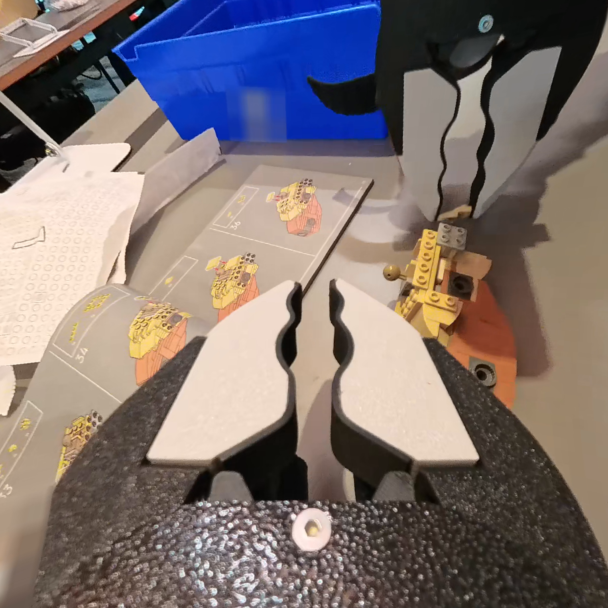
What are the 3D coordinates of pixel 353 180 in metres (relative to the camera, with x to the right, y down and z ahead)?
(0.044, -0.109, 0.284)

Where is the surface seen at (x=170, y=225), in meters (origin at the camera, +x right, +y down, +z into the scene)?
(-0.130, -0.077, 0.323)

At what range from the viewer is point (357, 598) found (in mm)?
41

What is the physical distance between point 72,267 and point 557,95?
35.0 centimetres

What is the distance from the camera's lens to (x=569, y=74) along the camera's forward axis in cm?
14.5

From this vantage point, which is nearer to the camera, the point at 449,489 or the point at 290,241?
the point at 449,489

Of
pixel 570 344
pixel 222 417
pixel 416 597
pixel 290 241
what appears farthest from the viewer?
pixel 290 241

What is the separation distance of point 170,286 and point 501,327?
23.7cm

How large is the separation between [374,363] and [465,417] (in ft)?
0.080

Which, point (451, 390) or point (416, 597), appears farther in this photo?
point (451, 390)

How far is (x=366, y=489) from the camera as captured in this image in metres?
0.153

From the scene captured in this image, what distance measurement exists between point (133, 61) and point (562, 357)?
1.473 ft

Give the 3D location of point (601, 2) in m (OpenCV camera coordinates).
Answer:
(0.120, -0.122, 0.128)

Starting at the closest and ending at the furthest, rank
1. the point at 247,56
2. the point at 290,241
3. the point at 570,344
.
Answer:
the point at 570,344 < the point at 290,241 < the point at 247,56

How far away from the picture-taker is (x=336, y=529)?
1.90 inches

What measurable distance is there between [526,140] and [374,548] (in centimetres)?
20.3

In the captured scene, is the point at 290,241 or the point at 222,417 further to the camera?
the point at 290,241

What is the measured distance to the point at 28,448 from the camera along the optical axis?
208 mm

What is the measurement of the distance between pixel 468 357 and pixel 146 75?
16.15 inches

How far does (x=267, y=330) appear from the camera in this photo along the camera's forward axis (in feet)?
0.319

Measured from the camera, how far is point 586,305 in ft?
0.571

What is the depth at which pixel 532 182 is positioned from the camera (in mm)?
234

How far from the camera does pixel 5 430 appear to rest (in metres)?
0.232
